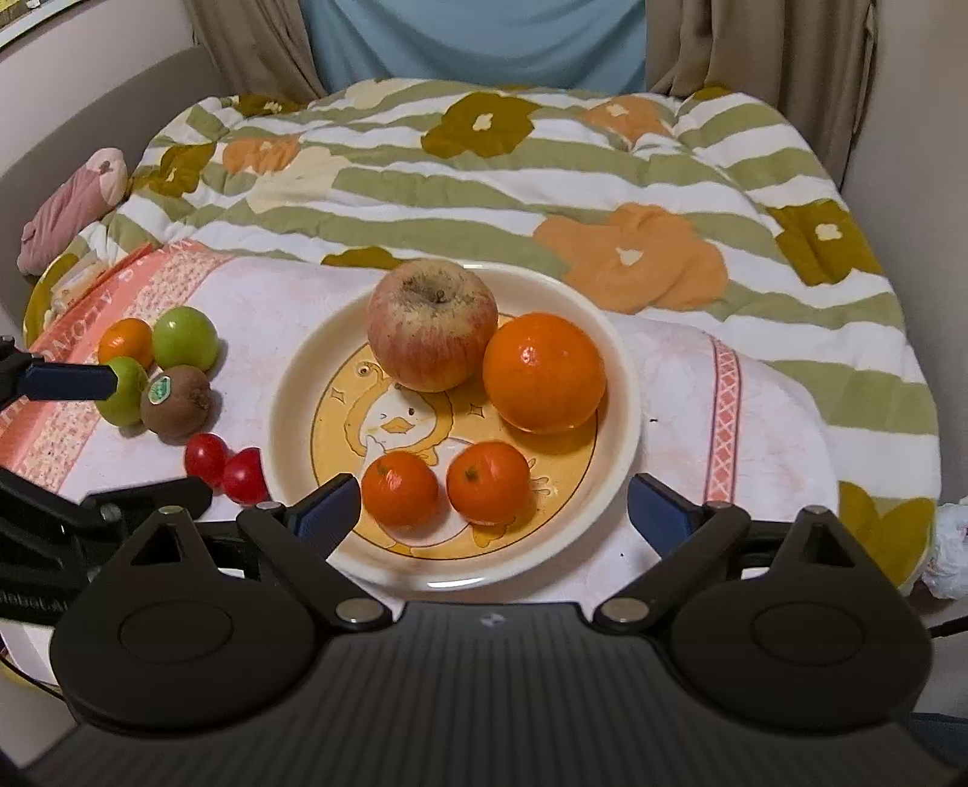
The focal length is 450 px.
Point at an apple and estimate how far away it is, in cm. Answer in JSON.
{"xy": [431, 312], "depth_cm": 21.5}
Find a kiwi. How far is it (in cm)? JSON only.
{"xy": [176, 400], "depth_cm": 24.2}
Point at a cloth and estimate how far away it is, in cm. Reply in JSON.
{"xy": [798, 55], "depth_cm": 71.1}
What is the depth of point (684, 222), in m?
0.600
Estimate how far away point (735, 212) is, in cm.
58.5
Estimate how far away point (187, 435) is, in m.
0.262
